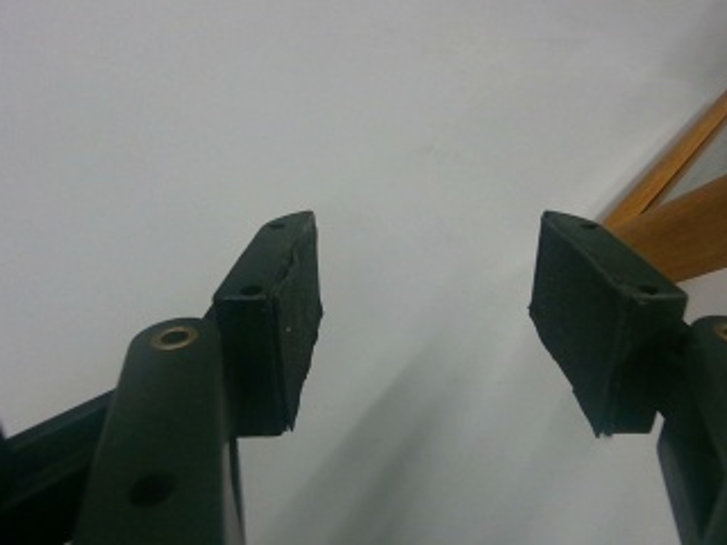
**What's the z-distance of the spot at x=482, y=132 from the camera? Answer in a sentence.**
The spot at x=482, y=132 lies at roughly 0.219 m from the camera.

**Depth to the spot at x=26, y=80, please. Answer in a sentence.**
The spot at x=26, y=80 lies at roughly 0.215 m from the camera.

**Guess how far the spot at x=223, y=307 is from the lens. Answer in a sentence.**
In this image, the depth of the spot at x=223, y=307 is roughly 0.079 m.

